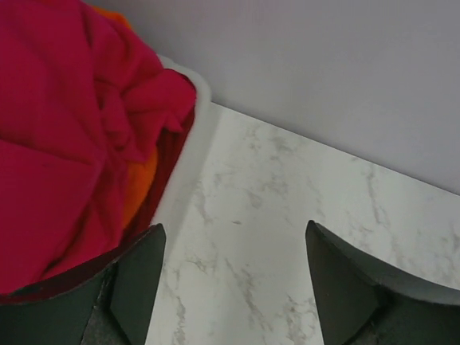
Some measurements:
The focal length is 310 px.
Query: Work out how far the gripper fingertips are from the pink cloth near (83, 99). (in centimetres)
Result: About 17.4 centimetres straight-line.
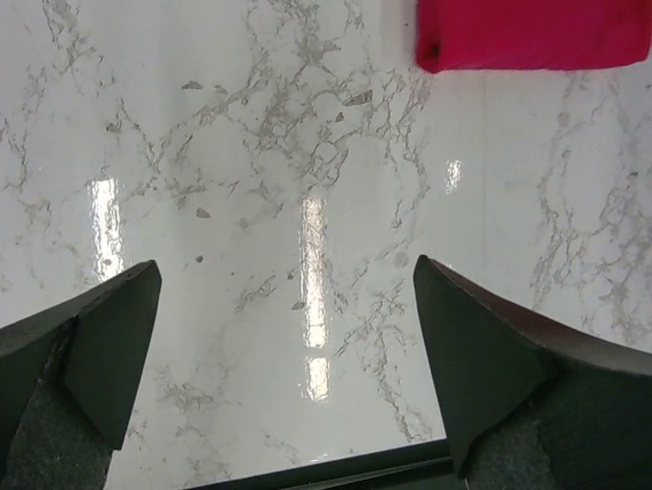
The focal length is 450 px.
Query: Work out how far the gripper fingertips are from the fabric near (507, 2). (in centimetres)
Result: About 29.7 centimetres straight-line.
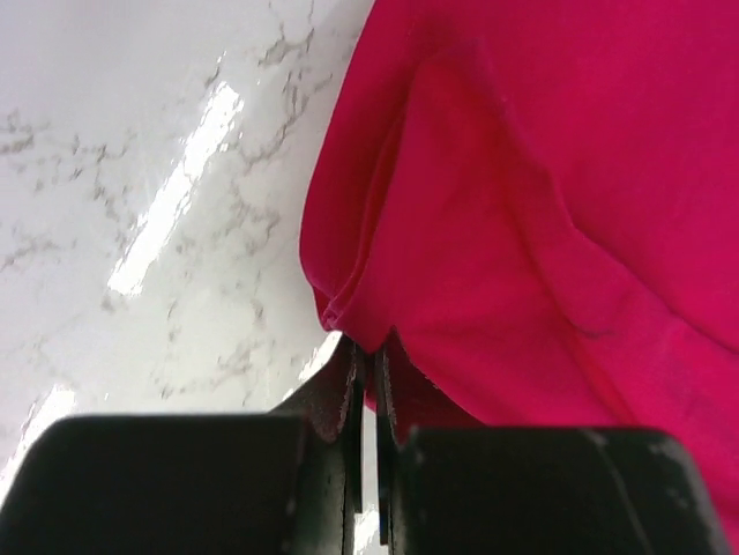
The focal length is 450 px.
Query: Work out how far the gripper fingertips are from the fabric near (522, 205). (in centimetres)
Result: About 7.3 centimetres straight-line.
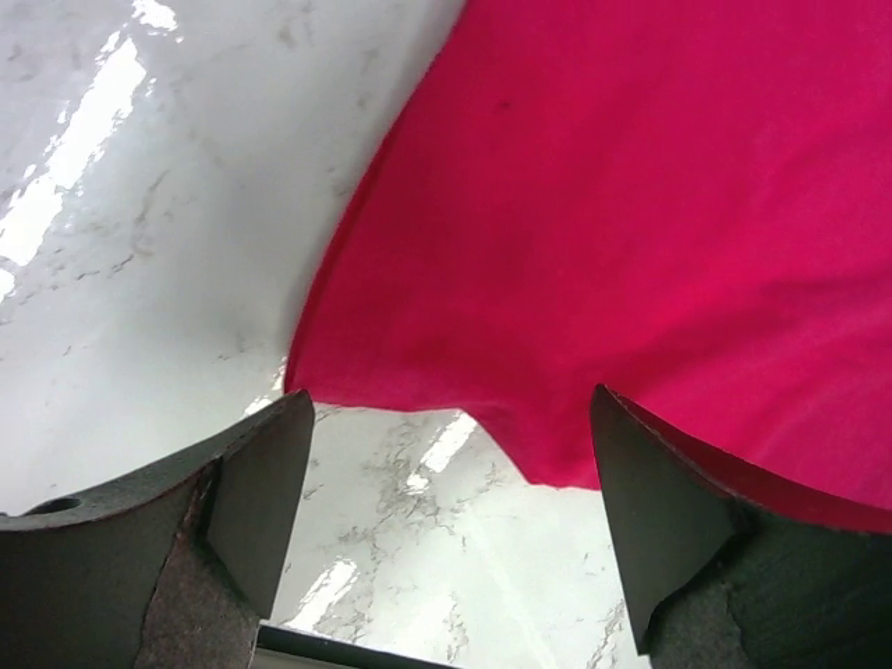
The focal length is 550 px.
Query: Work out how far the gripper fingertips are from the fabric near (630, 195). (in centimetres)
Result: About 9.7 centimetres straight-line.
